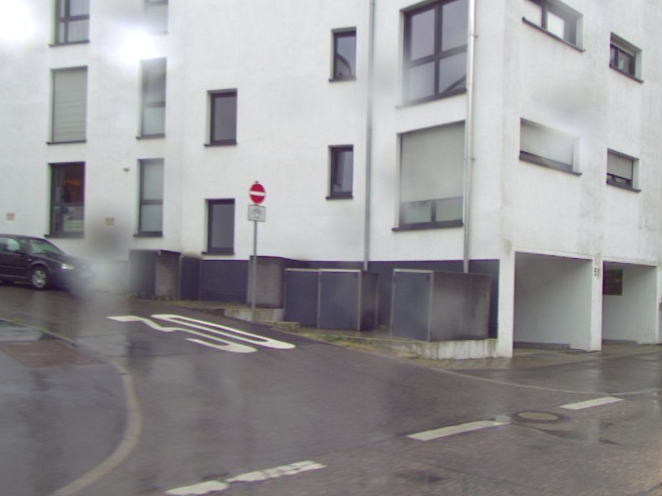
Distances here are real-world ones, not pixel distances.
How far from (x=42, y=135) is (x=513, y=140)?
14.2m

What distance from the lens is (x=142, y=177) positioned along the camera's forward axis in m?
20.1

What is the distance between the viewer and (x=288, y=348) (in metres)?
11.2

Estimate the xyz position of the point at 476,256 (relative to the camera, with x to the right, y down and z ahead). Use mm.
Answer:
(3031, 182, 14664)

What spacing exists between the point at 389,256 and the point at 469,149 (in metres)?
3.05

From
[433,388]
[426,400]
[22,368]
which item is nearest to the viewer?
[22,368]

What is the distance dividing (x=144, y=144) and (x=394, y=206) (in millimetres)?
8043

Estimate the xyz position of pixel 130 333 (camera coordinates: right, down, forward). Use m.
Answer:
(-3.40, 1.39, 11.38)

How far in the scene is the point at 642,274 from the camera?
2021 cm

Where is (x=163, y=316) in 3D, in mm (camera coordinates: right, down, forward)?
(-3411, 1336, 13688)

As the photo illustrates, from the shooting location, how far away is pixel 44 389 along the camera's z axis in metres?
7.11

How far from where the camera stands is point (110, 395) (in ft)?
24.0

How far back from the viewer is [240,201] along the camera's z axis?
17.9 m

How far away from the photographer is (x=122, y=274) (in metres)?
18.9

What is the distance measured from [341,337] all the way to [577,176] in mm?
7228

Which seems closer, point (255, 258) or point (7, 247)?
point (255, 258)

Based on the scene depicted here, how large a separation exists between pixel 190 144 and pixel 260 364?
9910 mm

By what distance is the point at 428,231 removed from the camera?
614 inches

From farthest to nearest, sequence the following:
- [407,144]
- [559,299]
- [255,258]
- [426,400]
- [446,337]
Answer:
[559,299]
[407,144]
[255,258]
[446,337]
[426,400]

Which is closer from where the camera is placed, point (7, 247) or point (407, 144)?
point (407, 144)

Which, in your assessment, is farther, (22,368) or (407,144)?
(407,144)

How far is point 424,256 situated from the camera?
51.4 ft

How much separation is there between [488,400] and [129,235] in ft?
44.6
